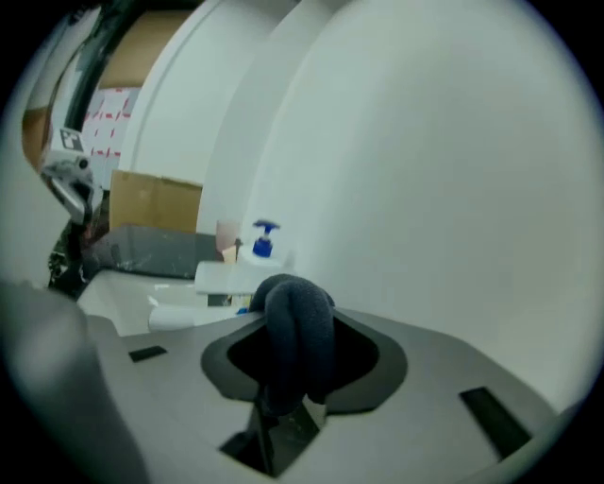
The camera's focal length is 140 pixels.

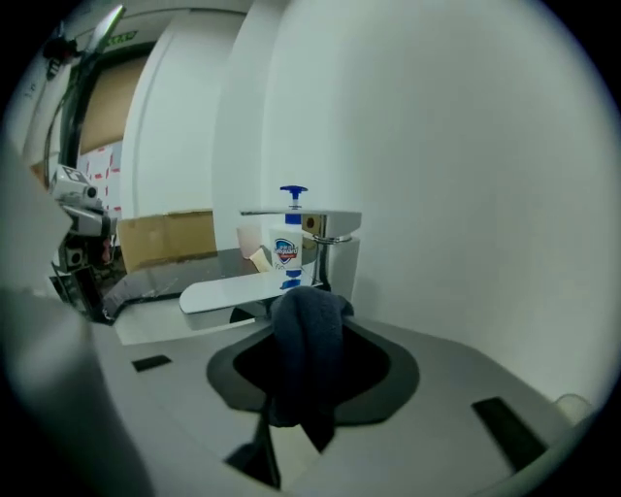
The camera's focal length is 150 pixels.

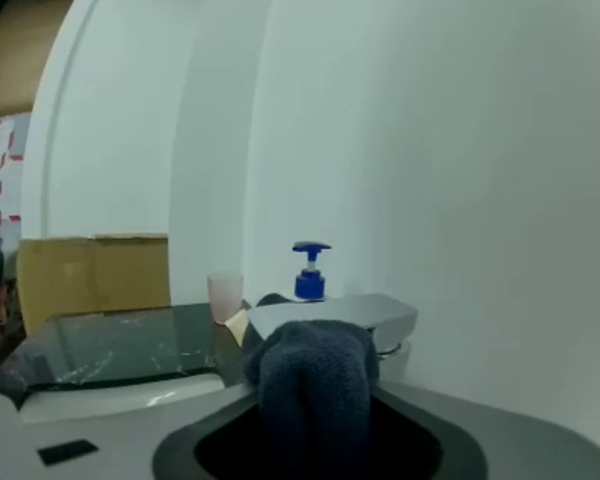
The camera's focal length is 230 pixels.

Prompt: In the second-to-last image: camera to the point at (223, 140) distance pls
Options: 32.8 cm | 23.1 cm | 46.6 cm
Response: 46.6 cm

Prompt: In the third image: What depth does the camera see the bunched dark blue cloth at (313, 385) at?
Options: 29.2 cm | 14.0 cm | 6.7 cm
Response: 6.7 cm

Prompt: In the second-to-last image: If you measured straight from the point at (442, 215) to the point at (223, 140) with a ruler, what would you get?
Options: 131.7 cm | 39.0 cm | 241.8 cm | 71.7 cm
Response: 71.7 cm

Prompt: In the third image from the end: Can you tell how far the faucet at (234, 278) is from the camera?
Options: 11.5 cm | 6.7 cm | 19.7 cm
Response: 11.5 cm

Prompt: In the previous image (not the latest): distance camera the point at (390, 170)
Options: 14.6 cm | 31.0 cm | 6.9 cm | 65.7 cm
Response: 14.6 cm

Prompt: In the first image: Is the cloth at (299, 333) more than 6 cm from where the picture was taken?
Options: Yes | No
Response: Yes

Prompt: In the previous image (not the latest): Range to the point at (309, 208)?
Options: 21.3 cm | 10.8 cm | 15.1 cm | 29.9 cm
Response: 29.9 cm

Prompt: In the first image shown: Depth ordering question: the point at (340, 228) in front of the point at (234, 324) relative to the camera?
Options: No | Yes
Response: No

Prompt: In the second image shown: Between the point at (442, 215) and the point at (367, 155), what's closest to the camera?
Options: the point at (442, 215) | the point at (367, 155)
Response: the point at (442, 215)

